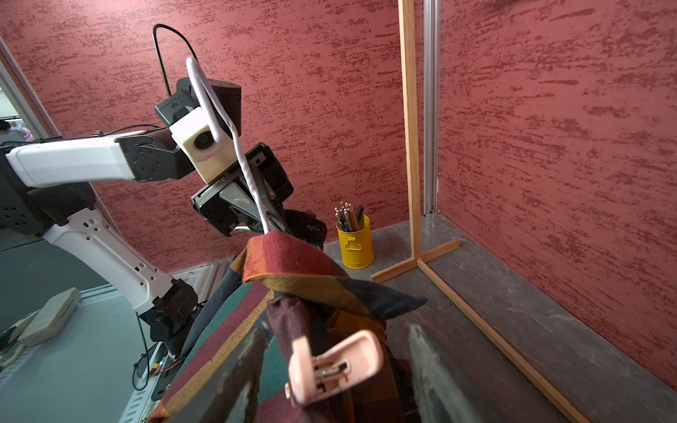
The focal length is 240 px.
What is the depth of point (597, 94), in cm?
35.1
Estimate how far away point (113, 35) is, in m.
0.546
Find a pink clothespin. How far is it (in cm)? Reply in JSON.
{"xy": [332, 378], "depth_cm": 8.2}
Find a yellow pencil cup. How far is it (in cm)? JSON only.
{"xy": [355, 241], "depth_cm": 61.7}
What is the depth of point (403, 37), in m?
0.429
